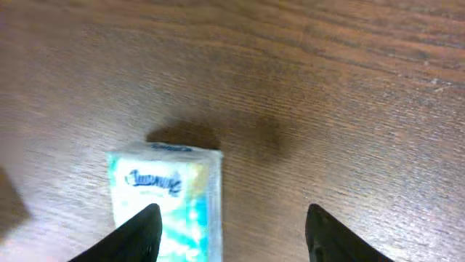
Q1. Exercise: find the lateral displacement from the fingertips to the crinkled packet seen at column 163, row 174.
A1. left: 3.0 cm

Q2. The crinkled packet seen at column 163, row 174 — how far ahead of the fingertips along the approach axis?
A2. 1.7 cm

